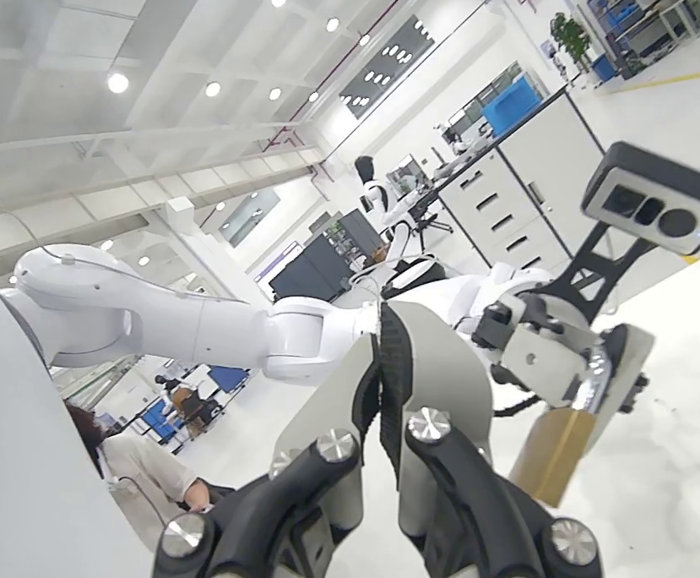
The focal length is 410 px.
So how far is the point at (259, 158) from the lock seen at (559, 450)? Roughly 6502mm.
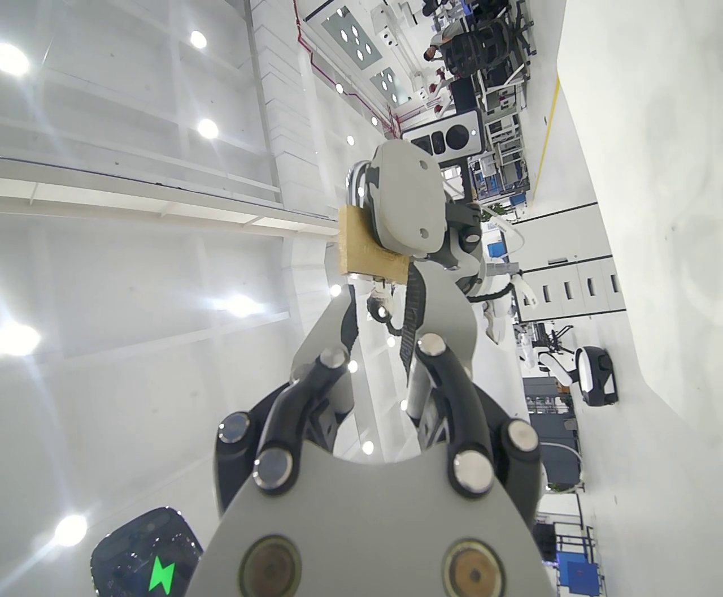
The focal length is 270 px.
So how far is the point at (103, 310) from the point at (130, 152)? Roughly 1905mm.
